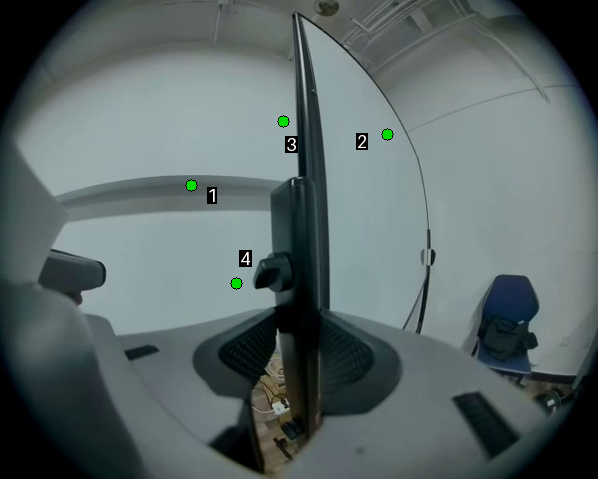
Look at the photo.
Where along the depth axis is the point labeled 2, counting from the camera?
Somewhere near 116.0 centimetres.

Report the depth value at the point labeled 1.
I'd say 69.6 centimetres.

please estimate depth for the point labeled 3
83.0 centimetres from the camera.

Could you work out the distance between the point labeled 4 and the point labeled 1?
They're about 66.5 centimetres apart.

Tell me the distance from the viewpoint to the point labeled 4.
It's about 84.0 centimetres away.

